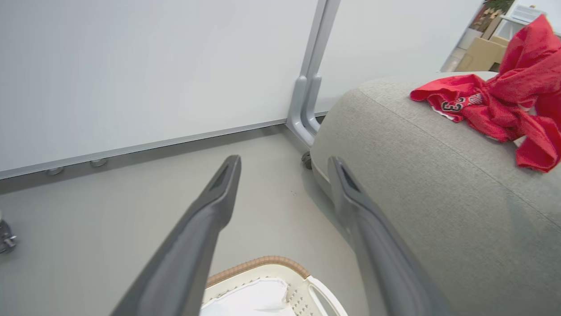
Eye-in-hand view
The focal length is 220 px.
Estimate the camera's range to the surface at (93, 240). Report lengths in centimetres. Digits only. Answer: 43.0
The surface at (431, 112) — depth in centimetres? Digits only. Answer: 38.6
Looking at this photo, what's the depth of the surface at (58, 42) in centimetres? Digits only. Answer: 33.4
